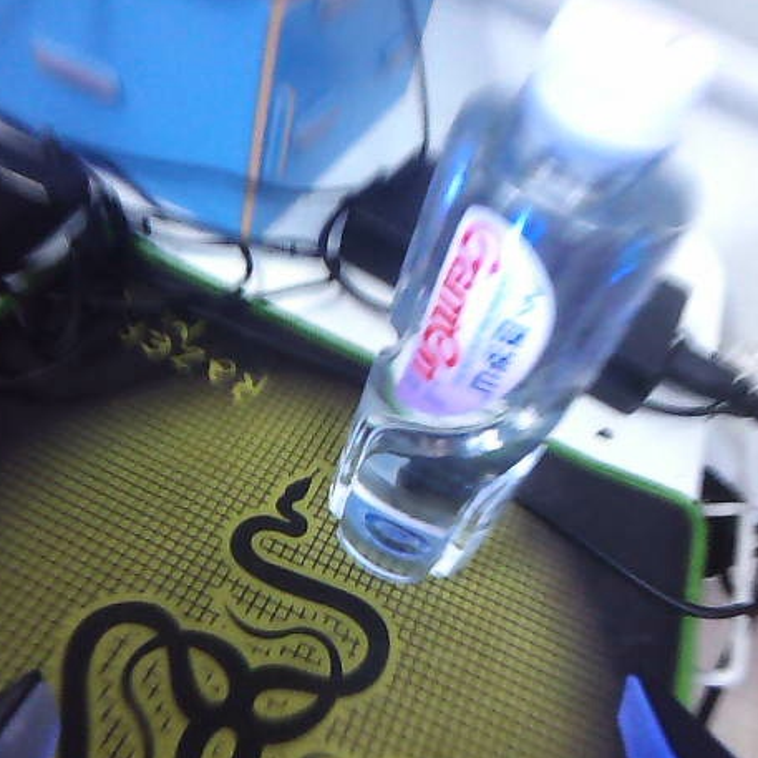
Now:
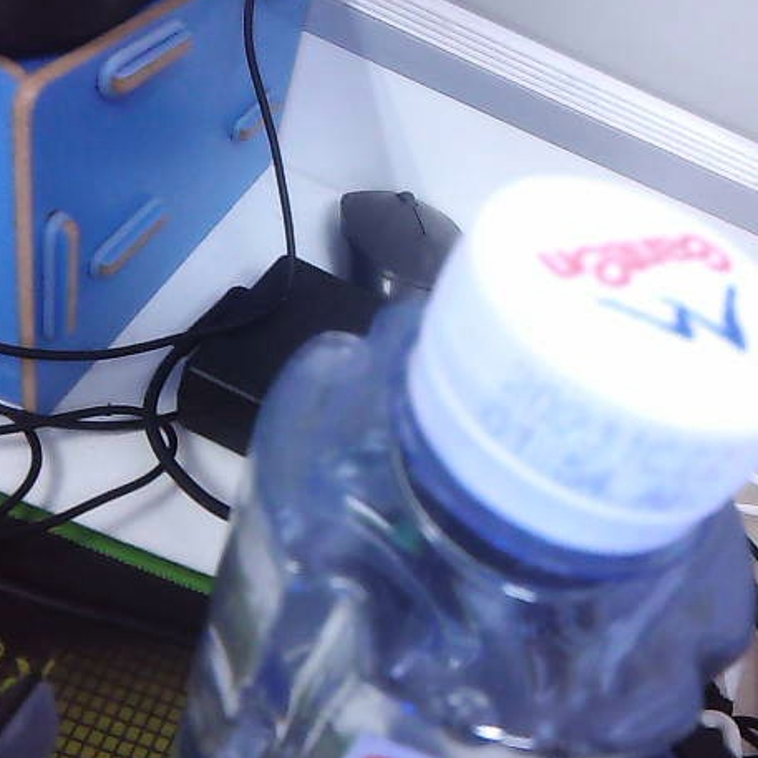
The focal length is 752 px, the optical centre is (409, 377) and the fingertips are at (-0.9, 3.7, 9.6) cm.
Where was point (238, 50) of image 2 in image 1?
out of view
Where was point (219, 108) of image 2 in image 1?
[378, 35]
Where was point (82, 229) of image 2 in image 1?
[296, 98]
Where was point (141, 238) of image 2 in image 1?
[322, 121]
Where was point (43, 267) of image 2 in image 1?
[271, 123]
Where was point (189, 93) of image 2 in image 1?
[362, 20]
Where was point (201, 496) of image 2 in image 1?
[360, 298]
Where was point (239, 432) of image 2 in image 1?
[385, 263]
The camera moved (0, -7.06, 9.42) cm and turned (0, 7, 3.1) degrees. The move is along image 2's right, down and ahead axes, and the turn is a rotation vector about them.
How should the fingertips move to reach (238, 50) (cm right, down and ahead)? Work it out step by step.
Same point in image 1: out of view, so can't triangulate
Depth ≈ 28.0 cm
Right of the camera = (x - centre x) × depth / focal length = (238 - 409) × 28.0 / 752 = -6.4 cm
Down from the camera = (y - centre y) × depth / focal length = (50 - 377) × 28.0 / 752 = -12.2 cm
Offset = (right, down, depth) - fingertips = (-6.4, -12.2, 28.0) - (-0.9, 3.7, 9.6) = (-5.5, -15.9, 18.4) cm
Between the fingers? no
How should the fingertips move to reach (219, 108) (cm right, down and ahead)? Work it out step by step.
Same point in image 1: (378, 35)
Lens distortion: small
With the camera's turn undone = (378, 35) rotated by (0, -7, -3.1) degrees = (266, 35)
Disparity in y = 35 - 108 = -73 px
Pixels from centre = 35 - 377 = -342 px
Depth = (focal length × move down - pixels from centre × move ahead) / disparity = (752 × (-7.06) - (-342) × 9.42) / (-73) = (-5309.12 - (-3221.64)) / (-73) = -2087.48 / (-73) = 28.6 cm
Right of the camera = (x - centre x) × depth / focal length = (219 - 409) × 28.6 / 752 = -7.2 cm
Down from the camera = (y - centre y) × depth / focal length = (108 - 377) × 28.6 / 752 = -10.2 cm
Offset = (right, down, depth) - fingertips = (-7.2, -10.2, 28.6) - (-0.9, 3.7, 9.6) = (-6.3, -13.9, 19.0) cm
Between the fingers? no
